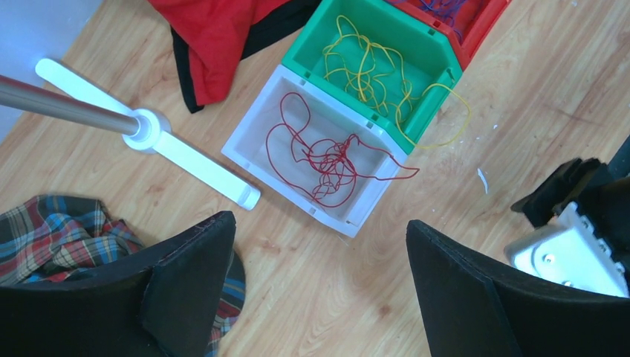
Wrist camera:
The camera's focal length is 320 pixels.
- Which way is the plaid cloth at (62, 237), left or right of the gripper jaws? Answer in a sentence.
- For the plaid cloth at (62, 237), it's left.
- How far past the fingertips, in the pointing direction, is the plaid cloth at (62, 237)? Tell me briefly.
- 4.6 in.
